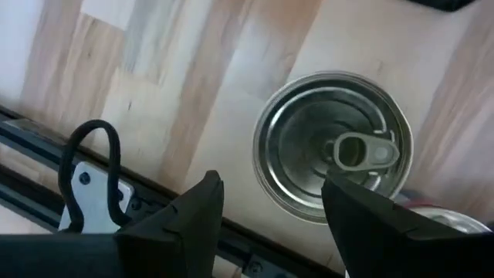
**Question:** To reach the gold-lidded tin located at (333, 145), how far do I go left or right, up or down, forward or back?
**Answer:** Right 4.1cm, up 0.0cm, forward 4.8cm

